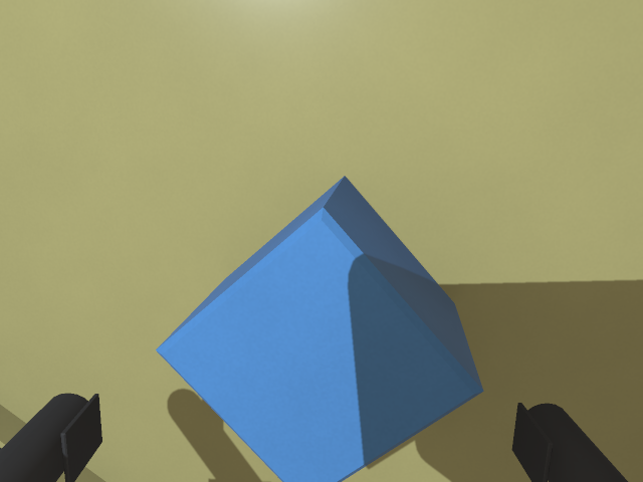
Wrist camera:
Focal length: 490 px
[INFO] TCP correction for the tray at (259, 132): left by 13 mm, then up by 63 mm
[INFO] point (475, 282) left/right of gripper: right
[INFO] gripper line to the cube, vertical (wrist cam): up by 25 mm
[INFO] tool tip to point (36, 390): 101 mm
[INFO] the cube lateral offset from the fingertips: right by 4 mm
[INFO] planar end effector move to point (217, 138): left by 24 mm, then up by 62 mm
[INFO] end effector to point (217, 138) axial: 33 mm
